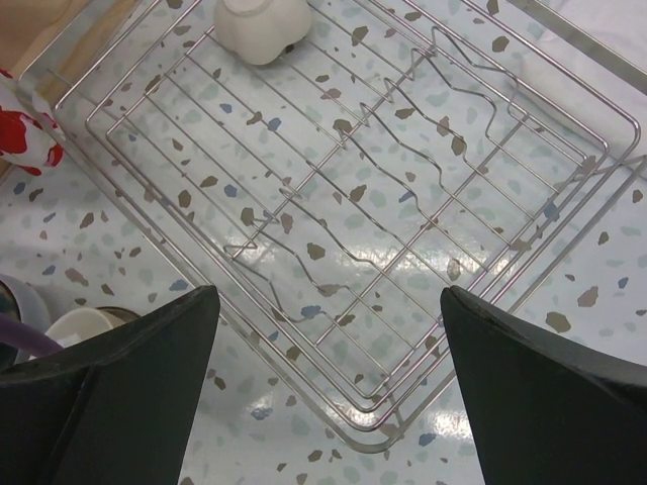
> If this photo were flipped top-to-bottom, on which side of centre would the red-flowered cloth at x=27, y=147 be: left or right?
left
> Suppose a sheet of paper hides the photo's right half. Would most of the red-flowered cloth at x=27, y=147 be hidden?
no
